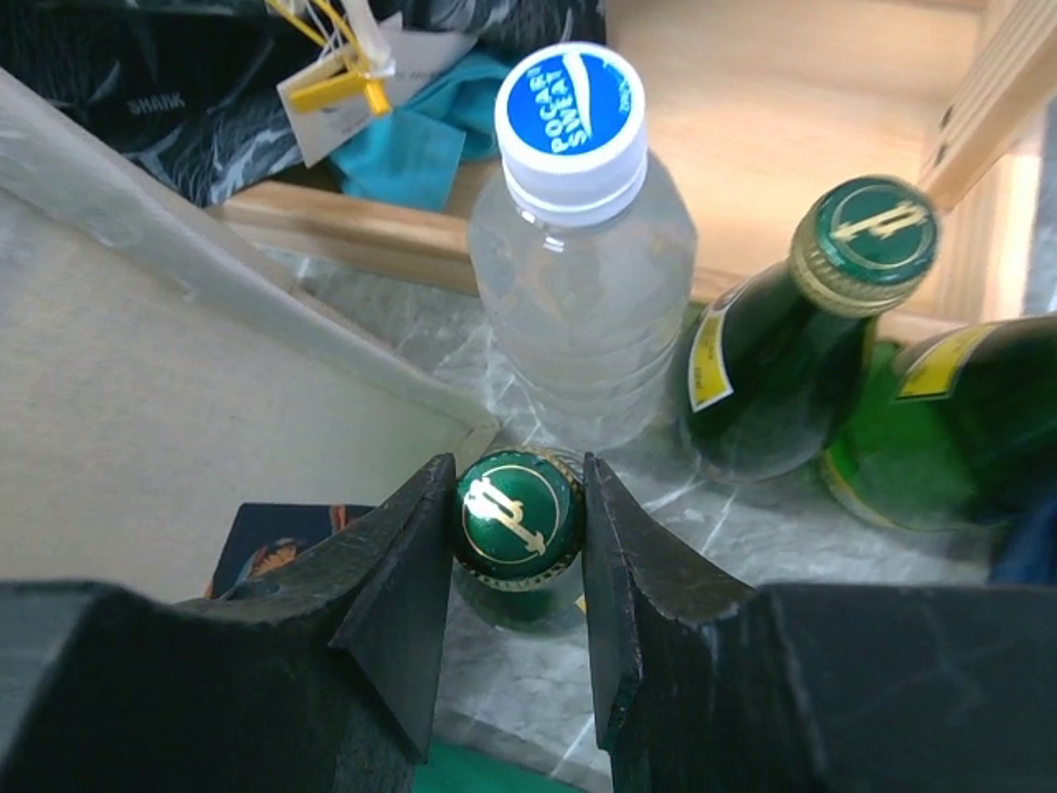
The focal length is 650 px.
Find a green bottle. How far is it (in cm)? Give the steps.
Position in the image: (780, 347)
Opposite edges: (734, 289), (867, 362)
Size in pixels = sqrt((867 - 734)^2 + (362 - 289)^2) = 152 px
Actual size ≈ 4.3 cm
Distance = focal length * actual size / size in pixels = 650 * 4.3 / 152 = 18.4 cm
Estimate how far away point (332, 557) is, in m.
0.089
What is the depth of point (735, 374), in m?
0.196
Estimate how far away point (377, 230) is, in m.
0.303
